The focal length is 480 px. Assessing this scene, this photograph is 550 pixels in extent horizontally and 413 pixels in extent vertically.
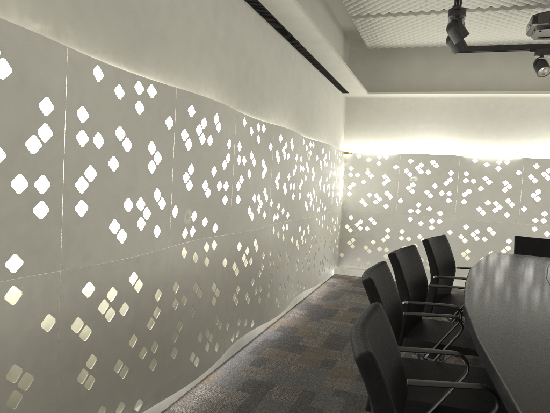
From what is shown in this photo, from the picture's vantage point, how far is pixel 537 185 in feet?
15.4

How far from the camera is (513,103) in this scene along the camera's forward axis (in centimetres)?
485

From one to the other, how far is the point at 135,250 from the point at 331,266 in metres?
3.64

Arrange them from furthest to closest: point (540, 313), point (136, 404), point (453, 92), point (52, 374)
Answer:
point (453, 92)
point (136, 404)
point (540, 313)
point (52, 374)

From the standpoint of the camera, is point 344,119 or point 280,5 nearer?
point 280,5

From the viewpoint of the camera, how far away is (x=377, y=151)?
17.5 feet

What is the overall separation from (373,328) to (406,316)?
3.76ft

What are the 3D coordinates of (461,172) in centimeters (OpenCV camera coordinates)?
(192, -35, 491)

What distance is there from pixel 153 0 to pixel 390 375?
1.58 m

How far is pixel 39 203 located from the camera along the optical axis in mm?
1391

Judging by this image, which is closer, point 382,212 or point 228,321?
point 228,321

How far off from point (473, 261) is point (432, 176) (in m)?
0.97

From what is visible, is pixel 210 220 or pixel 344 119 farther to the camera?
pixel 344 119

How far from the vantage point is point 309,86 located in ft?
13.0

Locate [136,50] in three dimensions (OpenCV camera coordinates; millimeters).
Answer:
(-514, -576, 1764)

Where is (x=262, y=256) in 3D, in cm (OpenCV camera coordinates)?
(-8, 33, 320)

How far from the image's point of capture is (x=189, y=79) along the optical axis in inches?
84.1

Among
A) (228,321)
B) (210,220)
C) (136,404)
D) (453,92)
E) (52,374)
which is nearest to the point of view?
(52,374)

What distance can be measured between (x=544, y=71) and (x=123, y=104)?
2.96m

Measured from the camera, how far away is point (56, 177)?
1.37 meters

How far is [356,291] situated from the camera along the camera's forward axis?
4.72 metres

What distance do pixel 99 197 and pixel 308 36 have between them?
83.7 inches

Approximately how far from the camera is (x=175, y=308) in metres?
2.17
